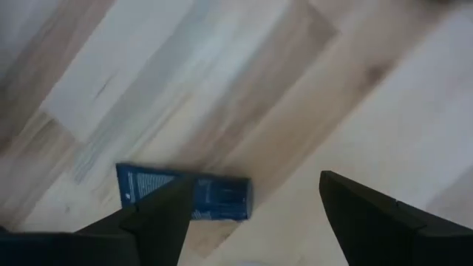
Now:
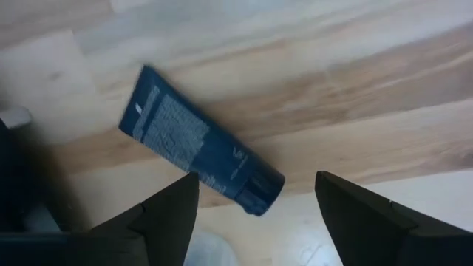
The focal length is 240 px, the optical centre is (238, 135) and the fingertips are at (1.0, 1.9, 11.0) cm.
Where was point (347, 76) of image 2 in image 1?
[242, 85]
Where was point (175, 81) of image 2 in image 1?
[141, 162]
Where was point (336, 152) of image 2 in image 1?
[276, 139]
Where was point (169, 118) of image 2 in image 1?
[148, 188]
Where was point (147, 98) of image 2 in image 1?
[129, 185]
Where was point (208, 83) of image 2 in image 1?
[162, 148]
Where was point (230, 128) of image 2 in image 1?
[196, 169]
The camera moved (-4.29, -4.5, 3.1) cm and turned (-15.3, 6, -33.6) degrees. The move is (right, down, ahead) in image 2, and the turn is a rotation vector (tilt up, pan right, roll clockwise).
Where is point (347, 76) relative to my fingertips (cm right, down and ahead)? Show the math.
Same point in image 1: (242, 85)
Lens distortion: small
Corrected for the turn = (242, 85) rotated by (15.3, -6, 33.6) degrees = (266, 21)
Parallax in x = 266 − 347 = -81 px
Pixels from centre = 266 − 238 = 28 px
Depth = (focal length × move right − pixels from centre × move ahead) ÷ parallax = (240 × (-4.29) − 28 × 3.1) ÷ (-81) = (-1029.6 − 86.8) ÷ (-81) = -1116.4 ÷ (-81) = 13.8 cm
Right of the camera = (x − centre x) × depth ÷ focal length = (347 − 238) × 13.8 ÷ 240 = 6.3 cm
Down from the camera = (y − centre y) × depth ÷ focal length = (76 − 135) × 13.8 ÷ 240 = -3.4 cm
From the fingertips = (right, down, depth) − fingertips = (6.3, -3.4, 13.8) − (1.0, 1.9, 11.0) = (5.3, -5.3, 2.8) cm
If I closed now, would that point be between the fingertips? no
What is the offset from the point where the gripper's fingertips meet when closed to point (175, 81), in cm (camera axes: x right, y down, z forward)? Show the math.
Same point in image 1: (141, 162)
Lens distortion: small
Corrected for the turn = (141, 162) rotated by (15.3, -6, 33.6) degrees = (128, 29)
Parallax in y = 29 − 81 = -52 px
Pixels from centre = 29 − 135 = -106 px
Depth = (focal length × move down − pixels from centre × move ahead) ÷ parallax = (240 × (-4.5) − (-106) × 3.1) ÷ (-52) = (-1080 − (-328.6)) ÷ (-52) = -751.4 ÷ (-52) = 14.4 cm
Right of the camera = (x − centre x) × depth ÷ focal length = (175 − 238) × 14.4 ÷ 240 = -3.8 cm
Down from the camera = (y − centre y) × depth ÷ focal length = (81 − 135) × 14.4 ÷ 240 = -3.2 cm
From the fingertips = (right, down, depth) − fingertips = (-3.8, -3.2, 14.4) − (1.0, 1.9, 11.0) = (-4.8, -5.1, 3.4) cm
If I closed now, would that point be between the fingertips? no
